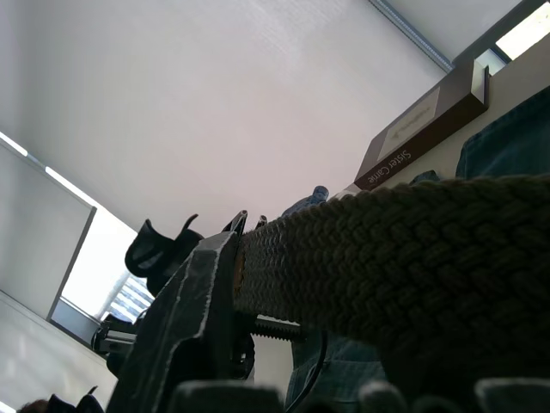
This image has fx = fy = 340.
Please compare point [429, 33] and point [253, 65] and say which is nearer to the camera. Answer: point [429, 33]
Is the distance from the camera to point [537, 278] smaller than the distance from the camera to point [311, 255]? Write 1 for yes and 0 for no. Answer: 1
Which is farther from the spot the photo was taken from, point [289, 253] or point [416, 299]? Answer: point [289, 253]
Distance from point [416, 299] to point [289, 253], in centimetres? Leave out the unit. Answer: 3.8
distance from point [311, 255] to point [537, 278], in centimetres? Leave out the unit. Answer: 4.4
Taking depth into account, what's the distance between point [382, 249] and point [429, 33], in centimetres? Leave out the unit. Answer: 79.4
